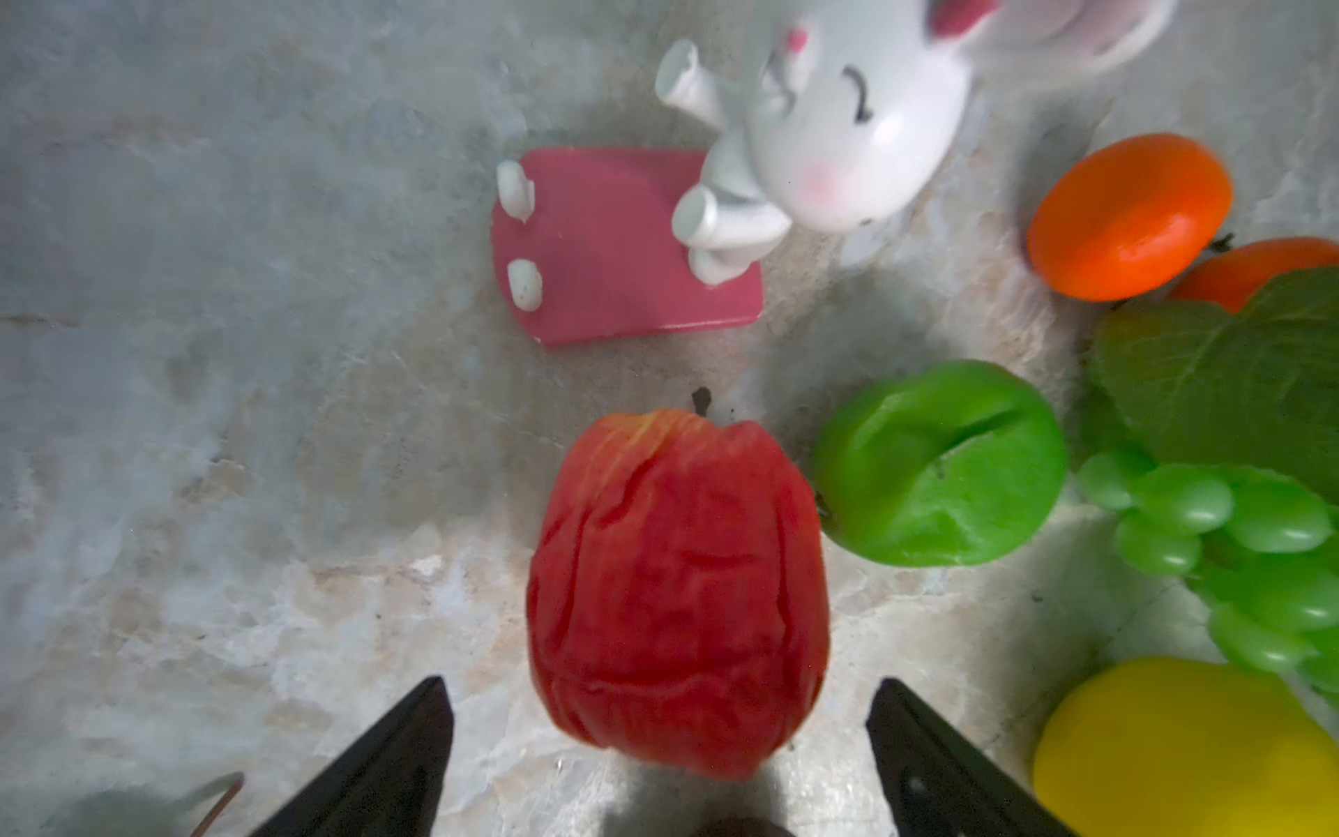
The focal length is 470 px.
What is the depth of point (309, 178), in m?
0.132
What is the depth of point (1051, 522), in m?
0.166
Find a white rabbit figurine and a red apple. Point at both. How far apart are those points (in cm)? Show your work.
White rabbit figurine: pixel (832, 123), depth ~ 7.2 cm
Red apple: pixel (676, 586), depth ~ 8.6 cm
Difference in the image plane ~ 7.5 cm
Depth difference = 8.6 - 7.2 = 1.4 cm
Total distance = sqrt(difference in the image plane**2 + depth difference**2) = sqrt(7.5**2 + 1.4**2) = 7.6 cm
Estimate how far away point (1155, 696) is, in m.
0.137
